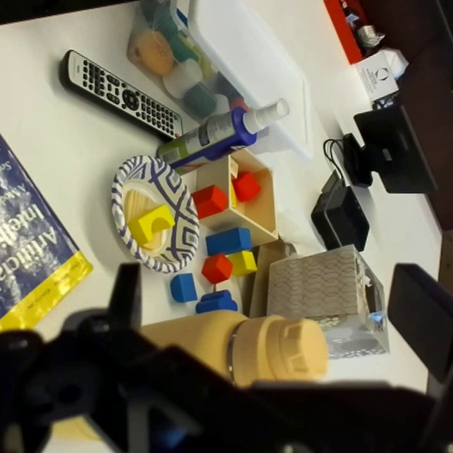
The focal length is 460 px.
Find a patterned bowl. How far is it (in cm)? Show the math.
Pixel: (182, 243)
Edge pixels: (138, 155), (171, 273)
Size in the image = √((171 − 138)² + (273 − 155)²) = 123 px
True size ≈ 15.3 cm
Depth = focal length × true size ÷ size in the image = 460 × 15.3 ÷ 123 = 57.2 cm
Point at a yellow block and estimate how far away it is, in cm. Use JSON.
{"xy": [151, 224], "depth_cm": 56.5}
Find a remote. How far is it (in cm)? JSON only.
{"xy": [126, 97], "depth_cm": 61.6}
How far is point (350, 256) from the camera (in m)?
0.642
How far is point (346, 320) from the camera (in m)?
0.600
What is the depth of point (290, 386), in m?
0.097
